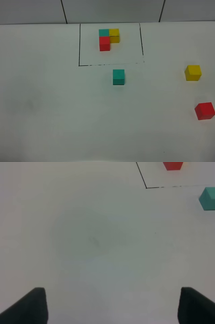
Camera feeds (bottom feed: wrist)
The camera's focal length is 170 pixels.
From the wrist camera's point of view, how high or low is the teal block at column 208, row 198 relative to the gripper's aim? Tell me briefly.
Approximately 13 mm up.
Approach-axis distance from fingertips to the teal block at column 208, row 198, please. Tell me briefly.
The teal block at column 208, row 198 is 338 mm ahead.
Left or right of the claw is the teal block at column 208, row 198? Tell me briefly.
It's right for the teal block at column 208, row 198.
